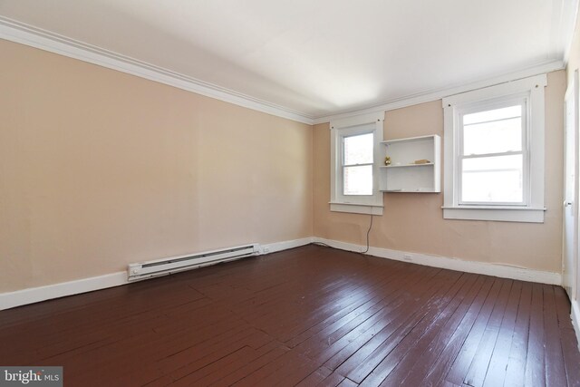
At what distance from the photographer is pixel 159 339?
1.92 m

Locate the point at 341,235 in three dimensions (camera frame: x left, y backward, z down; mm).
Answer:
(-1007, -5055, 820)

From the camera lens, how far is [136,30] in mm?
2453

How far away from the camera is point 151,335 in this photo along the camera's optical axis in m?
1.97

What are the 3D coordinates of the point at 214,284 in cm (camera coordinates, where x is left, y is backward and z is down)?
(91, -310, 109)

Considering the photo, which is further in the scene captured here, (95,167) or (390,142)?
(390,142)

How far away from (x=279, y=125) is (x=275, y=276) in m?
2.78

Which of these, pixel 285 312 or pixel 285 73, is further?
pixel 285 73

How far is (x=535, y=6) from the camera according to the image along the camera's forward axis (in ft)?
6.88

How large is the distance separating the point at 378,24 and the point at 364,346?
8.78 ft

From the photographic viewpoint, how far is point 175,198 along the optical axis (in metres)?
3.47

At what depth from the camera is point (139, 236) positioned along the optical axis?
125 inches

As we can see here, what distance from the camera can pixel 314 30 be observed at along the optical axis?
2420mm

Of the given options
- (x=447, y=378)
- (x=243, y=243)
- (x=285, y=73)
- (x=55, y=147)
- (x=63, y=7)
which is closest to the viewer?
(x=447, y=378)

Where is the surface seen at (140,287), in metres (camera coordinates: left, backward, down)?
(1.72, -2.95, 1.08)

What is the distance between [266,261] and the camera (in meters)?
4.11

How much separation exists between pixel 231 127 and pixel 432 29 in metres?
2.87

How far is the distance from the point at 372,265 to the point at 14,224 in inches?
166

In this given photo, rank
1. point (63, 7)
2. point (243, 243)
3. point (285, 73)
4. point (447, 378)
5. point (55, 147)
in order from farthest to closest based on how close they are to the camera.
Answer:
point (243, 243) > point (285, 73) > point (55, 147) > point (63, 7) > point (447, 378)

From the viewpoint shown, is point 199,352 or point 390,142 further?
point 390,142

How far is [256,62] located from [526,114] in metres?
3.41

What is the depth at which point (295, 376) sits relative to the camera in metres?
1.54

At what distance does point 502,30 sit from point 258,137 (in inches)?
131
